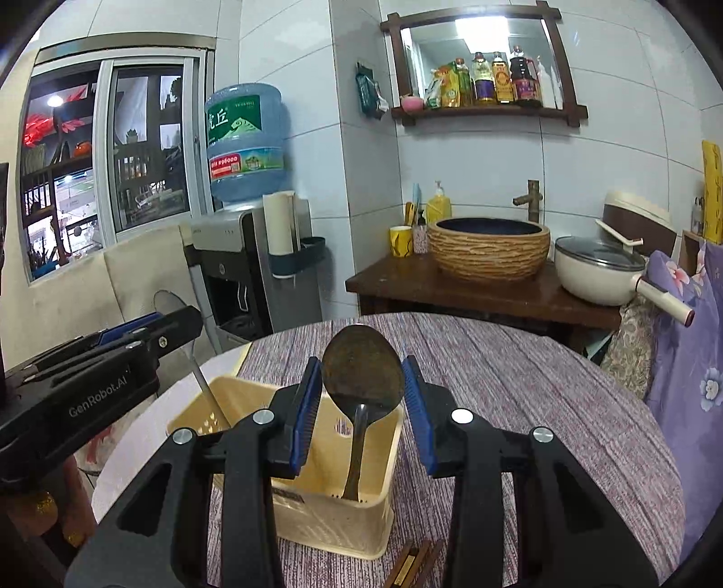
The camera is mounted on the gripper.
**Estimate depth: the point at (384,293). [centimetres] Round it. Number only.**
77

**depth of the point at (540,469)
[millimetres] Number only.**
49

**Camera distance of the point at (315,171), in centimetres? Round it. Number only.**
82

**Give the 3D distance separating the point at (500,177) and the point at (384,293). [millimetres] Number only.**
629

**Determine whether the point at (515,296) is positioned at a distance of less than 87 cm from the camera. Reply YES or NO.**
YES.

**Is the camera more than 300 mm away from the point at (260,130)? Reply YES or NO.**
YES.

